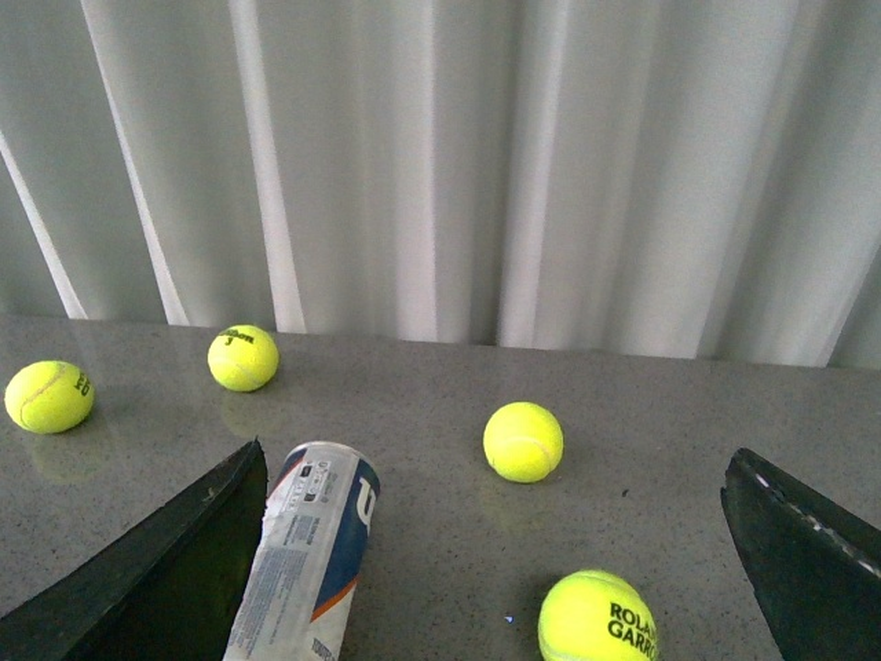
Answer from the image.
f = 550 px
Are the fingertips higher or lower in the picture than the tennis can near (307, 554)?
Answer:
Higher
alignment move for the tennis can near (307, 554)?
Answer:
0.087 m to the left and 0.202 m down
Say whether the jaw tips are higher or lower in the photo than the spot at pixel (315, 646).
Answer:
Higher
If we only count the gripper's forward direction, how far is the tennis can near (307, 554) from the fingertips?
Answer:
About 0.138 m
